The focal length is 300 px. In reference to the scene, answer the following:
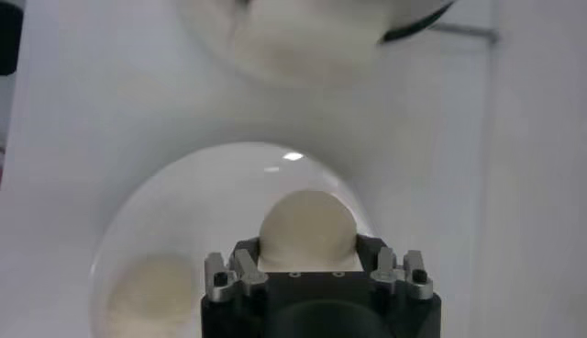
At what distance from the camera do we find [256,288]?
151 millimetres

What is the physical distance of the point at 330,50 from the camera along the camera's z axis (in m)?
0.18

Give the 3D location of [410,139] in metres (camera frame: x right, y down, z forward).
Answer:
(0.159, -0.049, 0.420)

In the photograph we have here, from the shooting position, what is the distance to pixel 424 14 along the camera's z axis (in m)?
0.23

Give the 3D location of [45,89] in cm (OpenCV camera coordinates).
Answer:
(-25.0, -8.5, 29.8)

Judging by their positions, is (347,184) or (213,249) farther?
(347,184)

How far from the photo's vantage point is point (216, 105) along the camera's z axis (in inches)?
13.59

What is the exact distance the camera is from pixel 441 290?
1.418 ft

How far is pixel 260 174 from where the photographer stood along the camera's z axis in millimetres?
340

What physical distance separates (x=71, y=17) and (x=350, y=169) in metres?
0.35

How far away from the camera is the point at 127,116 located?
1.046 feet

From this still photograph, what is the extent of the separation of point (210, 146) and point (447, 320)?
408 mm

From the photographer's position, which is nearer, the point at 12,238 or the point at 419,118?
the point at 12,238

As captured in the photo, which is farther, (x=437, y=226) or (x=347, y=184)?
(x=437, y=226)

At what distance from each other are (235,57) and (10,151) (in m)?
0.24

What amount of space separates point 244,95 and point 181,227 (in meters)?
0.16

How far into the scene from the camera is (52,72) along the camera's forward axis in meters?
0.30

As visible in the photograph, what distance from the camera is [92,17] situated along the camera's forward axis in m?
0.31

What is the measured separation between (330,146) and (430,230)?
0.630 feet

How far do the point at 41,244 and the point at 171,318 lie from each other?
0.15 m

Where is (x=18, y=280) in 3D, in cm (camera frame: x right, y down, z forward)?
(-26.6, 10.1, 28.8)
